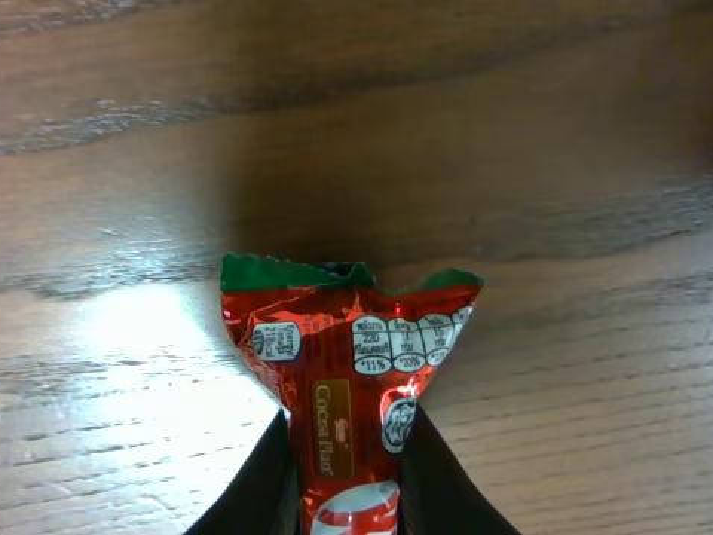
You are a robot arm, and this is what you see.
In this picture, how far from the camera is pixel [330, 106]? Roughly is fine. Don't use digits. Eight centimetres.
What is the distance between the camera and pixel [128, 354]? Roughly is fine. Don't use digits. Nine centimetres.
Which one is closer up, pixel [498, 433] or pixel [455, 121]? Pixel [455, 121].
